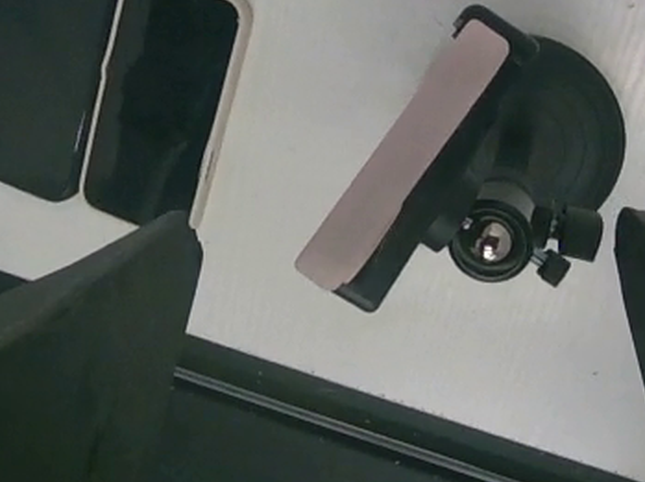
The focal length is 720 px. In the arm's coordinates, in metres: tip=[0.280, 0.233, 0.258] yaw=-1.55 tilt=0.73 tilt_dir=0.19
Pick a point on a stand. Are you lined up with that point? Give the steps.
Stand: at (407, 222)
Spot straight below the gripper: (419, 197)
Gap right in the picture ≈ -0.004 m
Gap up in the picture ≈ -0.009 m
Picture right, in the arm's axes = (cos(yaw), sin(yaw)) = (cos(-1.55), sin(-1.55)) = (0.021, -1.000)
Picture up, in the arm's axes = (-sin(yaw), cos(yaw)) = (1.000, 0.021)
Move = gap right × picture right + gap up × picture up = -0.004 × (0.021, -1.000) + (-0.009) × (1.000, 0.021) = (-0.009, 0.004) m
New position = tip + move = (0.280, 0.233) + (-0.009, 0.004) = (0.271, 0.237) m
Distance to move = √((-0.009)² + 0.004²) = 0.010 m
Lined up (within 0.02 m)? 0.010 < 0.02, so yes
